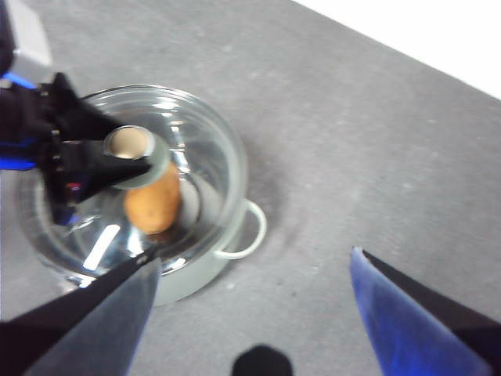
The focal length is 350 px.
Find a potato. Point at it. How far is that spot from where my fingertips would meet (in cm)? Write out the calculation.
Where the fingertips would meet: at (256, 255), depth ≈ 13.4 cm
Potato: at (150, 205), depth ≈ 41.1 cm
Ahead = object depth − fingertip depth = 41.1 − 13.4 = 27.7 cm
Right of the fingertips ≈ -12.3 cm
Down from the fingertips ≈ -0.4 cm
Distance = √(ahead² + right² + down²) = √(27.7² + (-12.3)² + (-0.4)²) = 30.3 cm
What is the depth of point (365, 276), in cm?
11.5
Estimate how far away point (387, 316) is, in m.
0.10
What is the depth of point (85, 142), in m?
0.30
